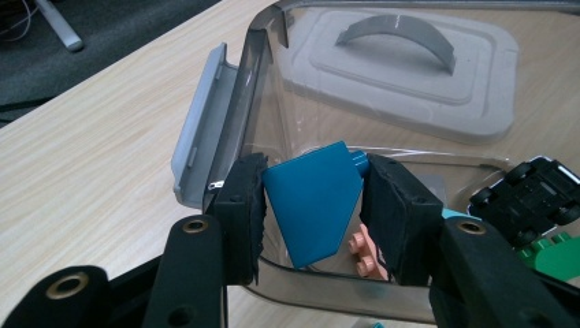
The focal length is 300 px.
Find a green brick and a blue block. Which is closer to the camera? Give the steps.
Green brick: pixel (554, 249), depth ≈ 18.4 cm
Blue block: pixel (311, 201), depth ≈ 9.6 cm
Comparison: 9.6 < 18.4
Answer: blue block
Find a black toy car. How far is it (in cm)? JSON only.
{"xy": [528, 198], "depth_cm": 19.7}
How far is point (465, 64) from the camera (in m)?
0.31
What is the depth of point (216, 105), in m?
0.15
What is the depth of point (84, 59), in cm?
131.5
